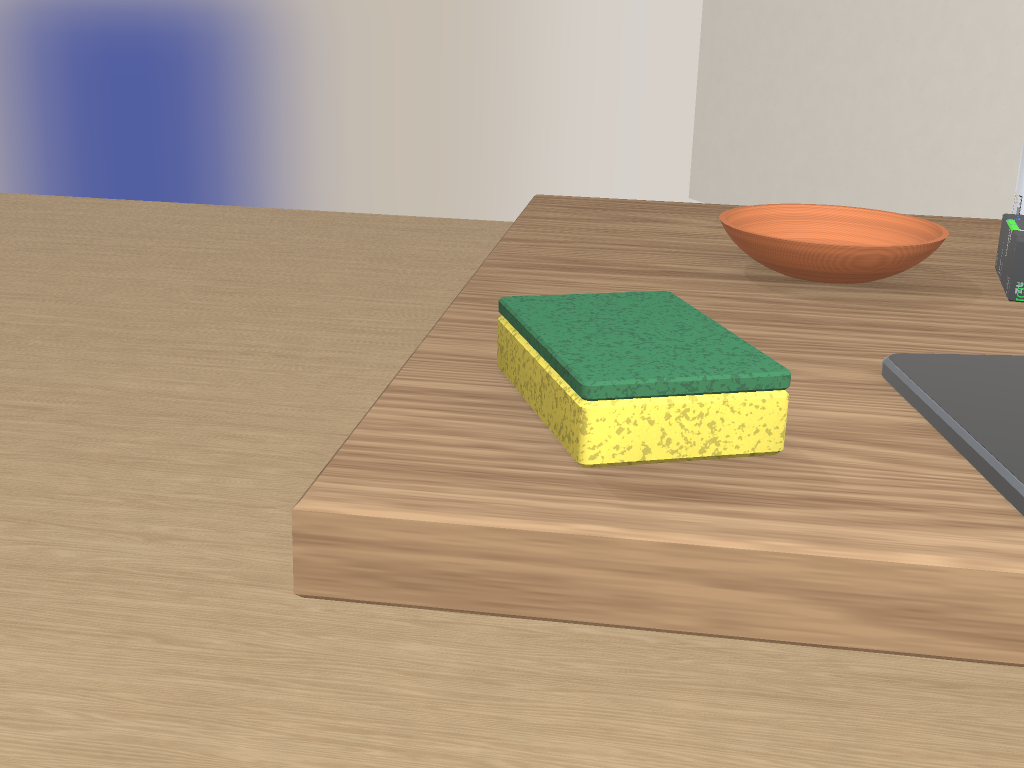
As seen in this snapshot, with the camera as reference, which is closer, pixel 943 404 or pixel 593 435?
pixel 593 435

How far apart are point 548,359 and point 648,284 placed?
0.710 ft

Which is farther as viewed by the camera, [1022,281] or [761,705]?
[761,705]

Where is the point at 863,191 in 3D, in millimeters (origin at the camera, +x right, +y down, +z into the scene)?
(1302, -713, 4736)

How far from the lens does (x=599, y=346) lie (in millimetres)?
411

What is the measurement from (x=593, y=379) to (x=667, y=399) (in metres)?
0.02

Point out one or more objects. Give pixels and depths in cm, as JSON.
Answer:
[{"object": "sponge", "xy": [641, 378], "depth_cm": 38.0}]

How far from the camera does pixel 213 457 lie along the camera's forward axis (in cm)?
261.3

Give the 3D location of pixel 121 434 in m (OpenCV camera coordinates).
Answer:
(-0.832, 0.108, 2.723)

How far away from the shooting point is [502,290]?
0.59m

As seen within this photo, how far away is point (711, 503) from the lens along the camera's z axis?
0.36 meters

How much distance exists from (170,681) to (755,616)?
1.60 metres

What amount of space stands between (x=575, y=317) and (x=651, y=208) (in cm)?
38.3

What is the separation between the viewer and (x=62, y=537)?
2.23 meters

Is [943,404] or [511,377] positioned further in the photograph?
[511,377]

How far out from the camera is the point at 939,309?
0.58 meters

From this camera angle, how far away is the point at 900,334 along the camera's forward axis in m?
0.54

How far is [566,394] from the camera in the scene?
39.0cm
